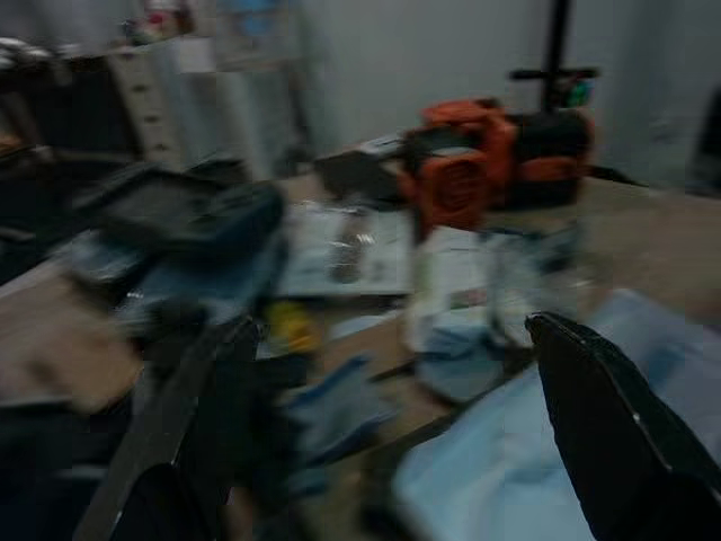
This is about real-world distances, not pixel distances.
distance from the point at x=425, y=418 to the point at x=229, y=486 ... 18.4 cm
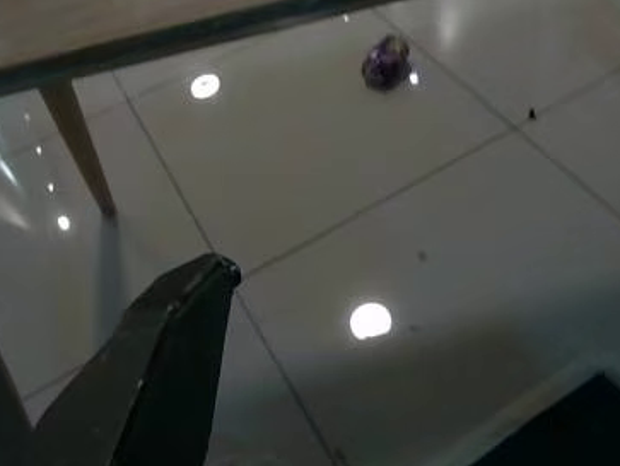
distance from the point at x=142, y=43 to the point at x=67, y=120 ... 83.4 cm
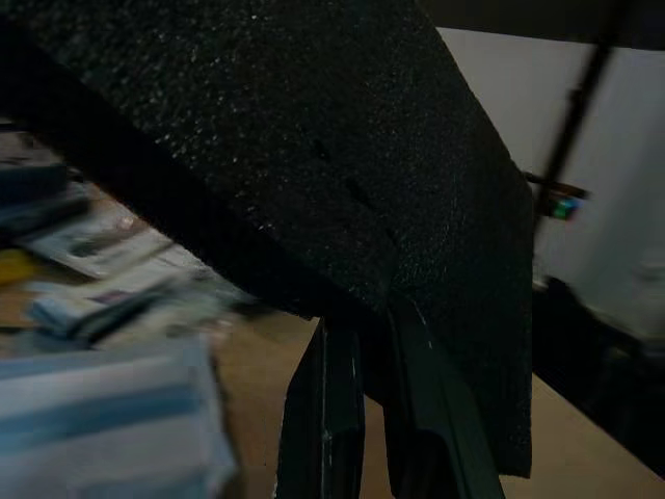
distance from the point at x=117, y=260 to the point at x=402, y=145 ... 33.0 cm
